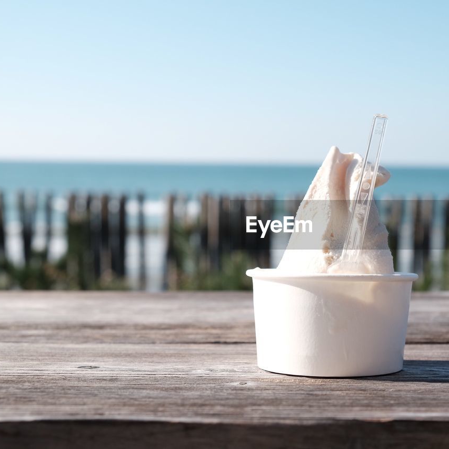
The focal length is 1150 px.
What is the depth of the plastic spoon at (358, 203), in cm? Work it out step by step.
Edges: (387, 117), (341, 272)
Real size parallel to the image plane ≈ 8.3 cm
Size in the image = sqrt((387 - 341)^2 + (272 - 117)^2) = 162 px
Distance = focal length * real size / size in the image = 1150 * 8.3 / 162 = 58.9 cm
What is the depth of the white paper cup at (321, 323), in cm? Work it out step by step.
Edges: (254, 322), (407, 327)
Real size parallel to the image plane ≈ 7.8 cm
Size in the image = sqrt((407 - 254)^2 + (327 - 322)^2) = 153 px
Distance = focal length * real size / size in the image = 1150 * 7.8 / 153 = 58.6 cm
